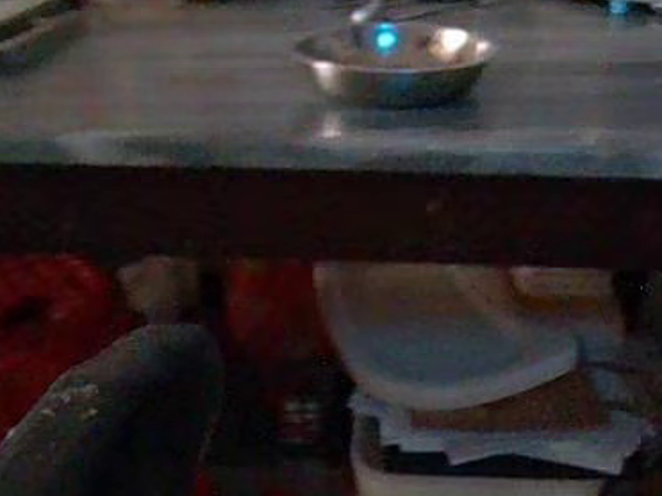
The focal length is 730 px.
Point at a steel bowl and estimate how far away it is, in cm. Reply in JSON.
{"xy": [439, 74], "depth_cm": 44.9}
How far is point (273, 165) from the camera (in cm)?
42.9
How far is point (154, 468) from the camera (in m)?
0.076
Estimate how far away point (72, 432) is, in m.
0.068
